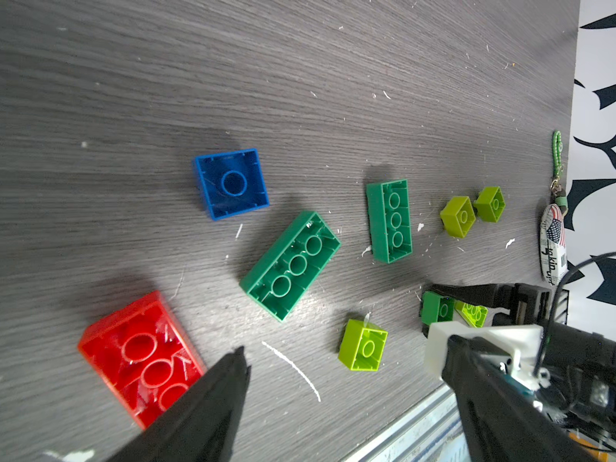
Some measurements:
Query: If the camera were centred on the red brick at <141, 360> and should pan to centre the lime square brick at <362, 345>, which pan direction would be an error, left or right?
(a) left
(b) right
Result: a
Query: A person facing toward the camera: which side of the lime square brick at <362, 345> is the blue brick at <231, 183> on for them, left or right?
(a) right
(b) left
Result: a
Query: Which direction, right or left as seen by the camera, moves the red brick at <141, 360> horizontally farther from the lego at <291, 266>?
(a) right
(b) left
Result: b
